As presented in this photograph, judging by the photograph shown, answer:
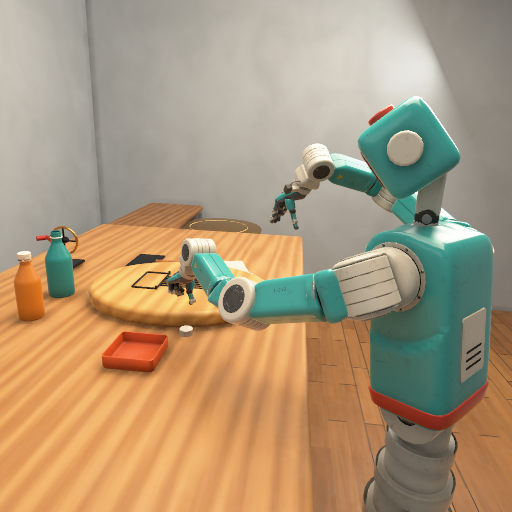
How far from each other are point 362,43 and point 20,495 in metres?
2.82

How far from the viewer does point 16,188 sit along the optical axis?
213.5cm

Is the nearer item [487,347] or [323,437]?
[487,347]

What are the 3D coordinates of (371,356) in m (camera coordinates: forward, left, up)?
(0.674, -0.191, -0.166)

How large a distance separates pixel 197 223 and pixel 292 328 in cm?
164.6

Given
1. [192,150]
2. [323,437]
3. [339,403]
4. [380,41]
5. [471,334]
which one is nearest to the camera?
[471,334]

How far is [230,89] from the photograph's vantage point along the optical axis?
2746mm

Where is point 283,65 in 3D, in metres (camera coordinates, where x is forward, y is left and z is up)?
(2.671, -0.180, 1.247)

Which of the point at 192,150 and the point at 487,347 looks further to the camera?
the point at 192,150

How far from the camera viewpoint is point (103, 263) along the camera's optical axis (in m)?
1.46

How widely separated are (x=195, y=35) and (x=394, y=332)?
2634 millimetres

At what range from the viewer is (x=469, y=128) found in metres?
2.67

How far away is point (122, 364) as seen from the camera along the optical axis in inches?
32.59

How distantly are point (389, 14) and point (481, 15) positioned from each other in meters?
0.55

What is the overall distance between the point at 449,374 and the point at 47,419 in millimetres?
648

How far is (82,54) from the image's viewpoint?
8.810 ft

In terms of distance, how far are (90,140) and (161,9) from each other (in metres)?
0.98

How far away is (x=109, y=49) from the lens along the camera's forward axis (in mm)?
2746

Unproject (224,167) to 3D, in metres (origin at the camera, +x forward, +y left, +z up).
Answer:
(2.901, 0.224, 0.629)

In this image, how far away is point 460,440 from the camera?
1701 millimetres

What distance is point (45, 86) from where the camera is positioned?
231.9cm

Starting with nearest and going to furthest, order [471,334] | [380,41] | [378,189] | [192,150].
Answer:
[471,334], [378,189], [380,41], [192,150]

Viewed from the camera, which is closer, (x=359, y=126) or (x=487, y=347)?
(x=487, y=347)
